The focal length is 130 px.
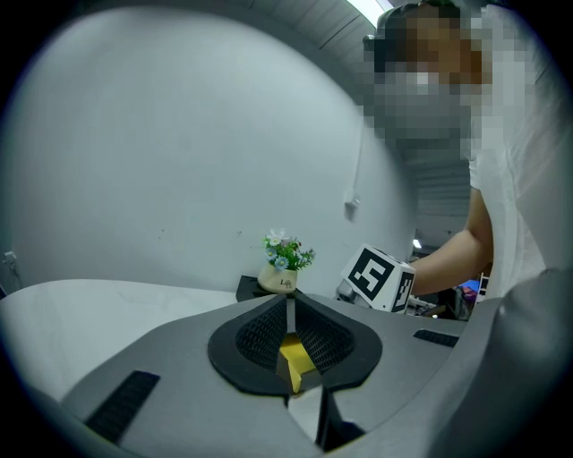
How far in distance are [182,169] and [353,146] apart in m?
0.920

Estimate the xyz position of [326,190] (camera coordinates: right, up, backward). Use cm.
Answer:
(18.7, 19.3, -64.2)

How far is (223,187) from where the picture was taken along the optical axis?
0.411 metres

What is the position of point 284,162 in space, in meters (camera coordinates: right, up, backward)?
(-0.017, 0.270, -0.515)

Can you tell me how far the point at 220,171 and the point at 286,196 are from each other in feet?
0.861

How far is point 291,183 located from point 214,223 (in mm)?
331

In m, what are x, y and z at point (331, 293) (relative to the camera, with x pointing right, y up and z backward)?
(0.256, -0.386, -0.736)

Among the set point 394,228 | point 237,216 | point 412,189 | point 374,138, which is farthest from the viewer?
point 412,189

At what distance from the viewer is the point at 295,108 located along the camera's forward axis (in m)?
0.516

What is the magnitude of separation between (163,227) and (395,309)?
0.554m

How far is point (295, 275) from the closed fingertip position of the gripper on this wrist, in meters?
0.314

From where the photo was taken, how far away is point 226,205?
422mm

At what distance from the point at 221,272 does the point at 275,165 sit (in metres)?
0.440

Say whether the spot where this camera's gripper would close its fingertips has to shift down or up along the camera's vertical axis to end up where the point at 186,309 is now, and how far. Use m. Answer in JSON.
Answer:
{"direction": "down", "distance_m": 0.151}

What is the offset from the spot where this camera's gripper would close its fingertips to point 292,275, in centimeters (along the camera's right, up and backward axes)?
(0.3, -9.0, -28.6)

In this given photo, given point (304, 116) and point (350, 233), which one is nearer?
point (304, 116)

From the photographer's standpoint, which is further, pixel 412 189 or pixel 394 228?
pixel 412 189

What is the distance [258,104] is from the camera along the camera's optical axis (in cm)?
43.0

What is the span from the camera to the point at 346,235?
0.751 meters

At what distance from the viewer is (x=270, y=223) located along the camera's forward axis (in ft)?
1.666

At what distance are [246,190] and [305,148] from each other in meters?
0.345

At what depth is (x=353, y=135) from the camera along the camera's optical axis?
0.743 metres

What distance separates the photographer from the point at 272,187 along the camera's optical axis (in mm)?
499

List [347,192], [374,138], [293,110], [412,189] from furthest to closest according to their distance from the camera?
[412,189] > [374,138] > [347,192] > [293,110]

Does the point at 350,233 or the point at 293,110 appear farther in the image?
the point at 350,233

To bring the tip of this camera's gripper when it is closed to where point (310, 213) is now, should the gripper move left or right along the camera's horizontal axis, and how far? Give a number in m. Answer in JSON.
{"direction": "right", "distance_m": 0.090}

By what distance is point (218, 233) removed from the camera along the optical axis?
41.5cm
